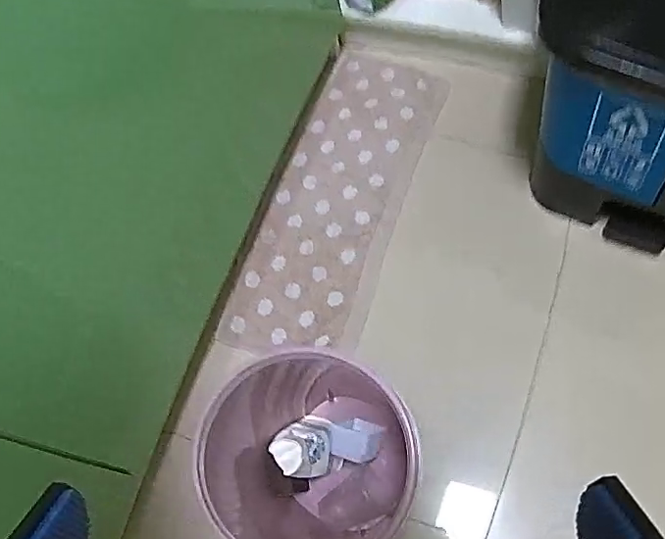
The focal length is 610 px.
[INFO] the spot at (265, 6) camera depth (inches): 29.3
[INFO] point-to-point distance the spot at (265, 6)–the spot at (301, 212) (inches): 13.1
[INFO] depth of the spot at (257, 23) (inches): 29.2
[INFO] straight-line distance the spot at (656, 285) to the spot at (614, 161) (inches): 8.9
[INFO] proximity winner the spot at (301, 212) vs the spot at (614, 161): spot at (614, 161)
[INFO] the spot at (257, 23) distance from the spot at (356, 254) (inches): 14.5
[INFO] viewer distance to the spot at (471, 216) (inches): 35.7
